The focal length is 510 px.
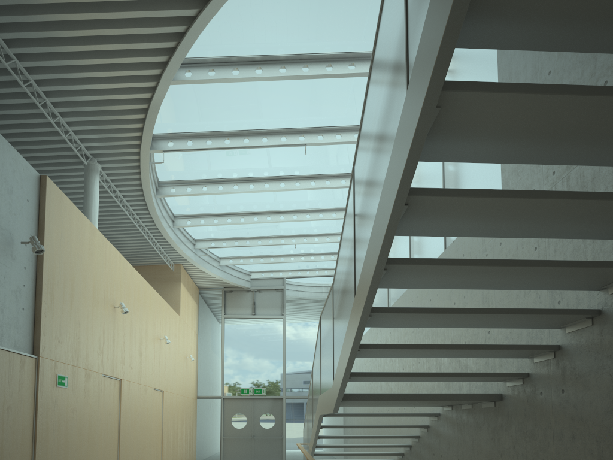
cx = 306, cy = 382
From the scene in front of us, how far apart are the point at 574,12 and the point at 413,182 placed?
6.72 meters

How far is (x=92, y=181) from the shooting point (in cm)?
758

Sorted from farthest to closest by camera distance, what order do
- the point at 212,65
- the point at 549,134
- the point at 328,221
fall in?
the point at 328,221 > the point at 212,65 > the point at 549,134

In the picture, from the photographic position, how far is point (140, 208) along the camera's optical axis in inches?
381

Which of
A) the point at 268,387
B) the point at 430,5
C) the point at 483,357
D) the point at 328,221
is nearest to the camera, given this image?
the point at 430,5

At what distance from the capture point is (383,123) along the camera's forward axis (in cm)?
253

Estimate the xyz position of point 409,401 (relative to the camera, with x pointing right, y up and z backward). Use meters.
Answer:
(0.94, -0.17, -4.68)

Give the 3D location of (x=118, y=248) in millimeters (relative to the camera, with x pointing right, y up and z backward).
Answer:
(-4408, 3147, -11946)

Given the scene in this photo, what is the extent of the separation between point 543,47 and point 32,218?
17.8 ft

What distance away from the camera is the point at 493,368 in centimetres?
490

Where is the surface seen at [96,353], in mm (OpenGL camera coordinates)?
(-3026, 412, -7314)

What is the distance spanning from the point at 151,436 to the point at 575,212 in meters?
9.43

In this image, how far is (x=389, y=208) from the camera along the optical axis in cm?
230

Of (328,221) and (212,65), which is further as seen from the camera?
(328,221)

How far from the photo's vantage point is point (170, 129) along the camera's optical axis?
7.90m

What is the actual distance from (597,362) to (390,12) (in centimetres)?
237

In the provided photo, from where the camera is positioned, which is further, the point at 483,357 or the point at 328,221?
the point at 328,221

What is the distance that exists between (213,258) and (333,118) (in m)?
7.30

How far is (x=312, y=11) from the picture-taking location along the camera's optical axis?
5.74m

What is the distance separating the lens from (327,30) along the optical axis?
238 inches

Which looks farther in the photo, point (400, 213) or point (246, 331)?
point (246, 331)

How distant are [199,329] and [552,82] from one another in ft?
45.0

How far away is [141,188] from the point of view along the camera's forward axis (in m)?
8.82
